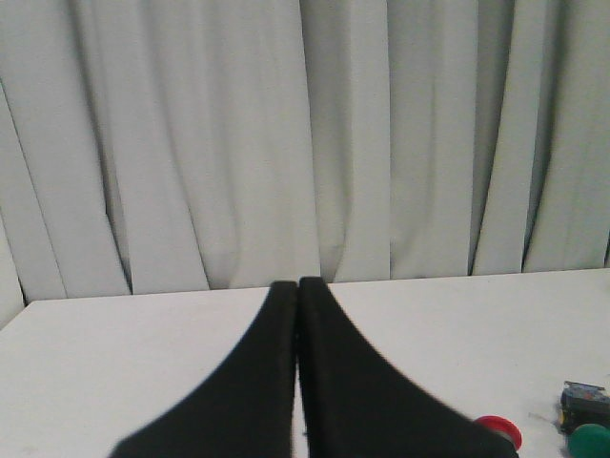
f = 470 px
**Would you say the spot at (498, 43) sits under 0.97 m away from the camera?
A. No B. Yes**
B

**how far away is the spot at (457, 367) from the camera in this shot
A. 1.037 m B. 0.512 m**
B

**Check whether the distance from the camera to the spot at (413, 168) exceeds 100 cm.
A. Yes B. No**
B

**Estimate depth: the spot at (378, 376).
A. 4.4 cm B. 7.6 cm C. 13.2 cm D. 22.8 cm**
B

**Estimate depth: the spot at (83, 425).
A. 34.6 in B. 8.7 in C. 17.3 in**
C

